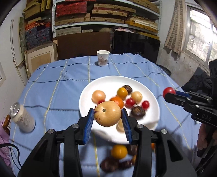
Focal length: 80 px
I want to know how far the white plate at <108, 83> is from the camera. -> That's 33.0 centimetres.
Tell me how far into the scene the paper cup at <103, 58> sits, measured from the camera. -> Estimated at 44.0 centimetres.
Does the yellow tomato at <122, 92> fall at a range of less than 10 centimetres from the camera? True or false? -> false
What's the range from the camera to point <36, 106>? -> Roughly 22.3 centimetres from the viewpoint.
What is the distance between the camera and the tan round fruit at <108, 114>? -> I'd estimate 11.1 centimetres.
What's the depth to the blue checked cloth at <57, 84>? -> The blue checked cloth at <57, 84> sits about 33.2 centimetres away.
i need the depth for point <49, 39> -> About 90.7 centimetres from the camera.
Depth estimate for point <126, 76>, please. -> It's 41.6 centimetres away.
